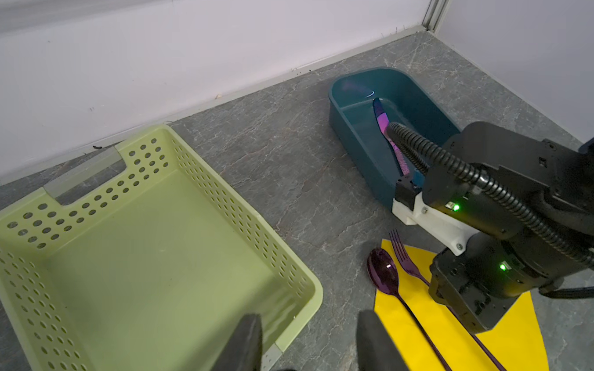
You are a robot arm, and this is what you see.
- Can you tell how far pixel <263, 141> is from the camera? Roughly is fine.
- Approximately 496 millimeters.
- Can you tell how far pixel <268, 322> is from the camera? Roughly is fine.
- Approximately 353 millimeters.
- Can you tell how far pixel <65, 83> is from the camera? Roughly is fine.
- Approximately 413 millimeters.
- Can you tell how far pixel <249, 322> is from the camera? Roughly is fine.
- Approximately 89 millimeters.
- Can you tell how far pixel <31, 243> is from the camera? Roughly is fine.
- Approximately 355 millimeters.
